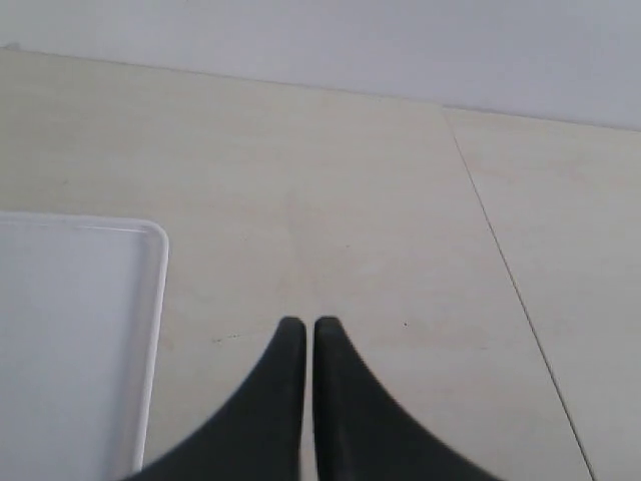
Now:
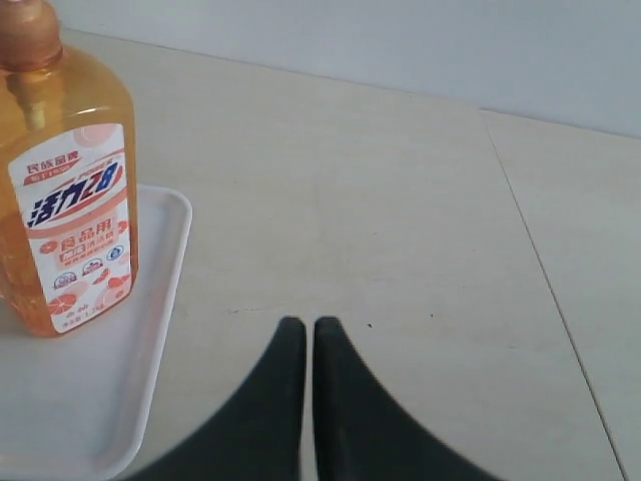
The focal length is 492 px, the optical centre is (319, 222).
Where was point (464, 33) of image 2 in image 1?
[423, 38]
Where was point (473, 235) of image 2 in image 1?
[441, 240]
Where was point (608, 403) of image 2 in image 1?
[571, 395]
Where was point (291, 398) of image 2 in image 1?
on the gripper
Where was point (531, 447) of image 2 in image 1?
[502, 444]
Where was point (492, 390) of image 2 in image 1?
[465, 393]
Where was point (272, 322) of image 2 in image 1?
[255, 346]
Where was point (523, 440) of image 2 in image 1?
[495, 438]
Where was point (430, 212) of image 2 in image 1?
[400, 220]
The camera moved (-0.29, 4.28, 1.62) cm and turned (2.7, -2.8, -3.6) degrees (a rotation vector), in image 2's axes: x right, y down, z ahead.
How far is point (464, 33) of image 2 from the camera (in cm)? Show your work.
Match in image 1: (423, 38)
Lens distortion: small
Without the rotation = (423, 38) rotated by (-2.7, 2.8, 3.6) degrees = (457, 70)
Disparity in y = 70 − 33 = 37 px
Pixels from centre = 70 − 222 = -152 px
Depth = (focal length × move down − pixels from centre × move ahead) ÷ disparity = (492 × 4.28 − (-152) × 1.62) ÷ 37 = (2105.76 − (-246.24)) ÷ 37 = 2352 ÷ 37 = 63.6 cm
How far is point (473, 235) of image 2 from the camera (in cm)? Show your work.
Match in image 1: (441, 240)
Lens distortion: small
Without the rotation = (441, 240) rotated by (-2.7, 2.8, 3.6) degrees = (465, 272)
Disparity in y = 272 − 235 = 37 px
Pixels from centre = 272 − 222 = 50 px
Depth = (focal length × move down − pixels from centre × move ahead) ÷ disparity = (492 × 4.28 − 50 × 1.62) ÷ 37 = (2105.76 − 81) ÷ 37 = 2024.76 ÷ 37 = 54.7 cm
